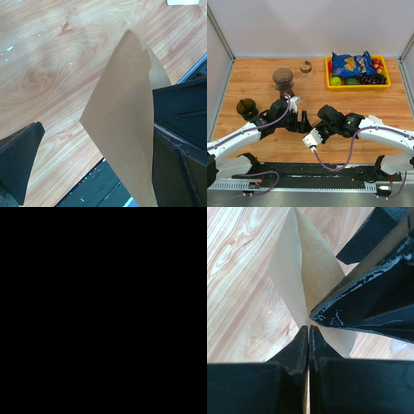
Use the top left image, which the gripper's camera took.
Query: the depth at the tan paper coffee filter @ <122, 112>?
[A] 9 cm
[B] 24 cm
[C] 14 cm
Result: [C]
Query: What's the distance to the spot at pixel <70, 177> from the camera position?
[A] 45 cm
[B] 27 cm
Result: [B]
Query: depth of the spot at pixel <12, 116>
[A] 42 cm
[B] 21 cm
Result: [B]
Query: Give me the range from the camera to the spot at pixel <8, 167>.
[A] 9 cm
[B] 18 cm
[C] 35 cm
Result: [A]
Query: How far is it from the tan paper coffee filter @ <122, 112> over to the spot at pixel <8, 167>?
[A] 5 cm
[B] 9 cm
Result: [B]
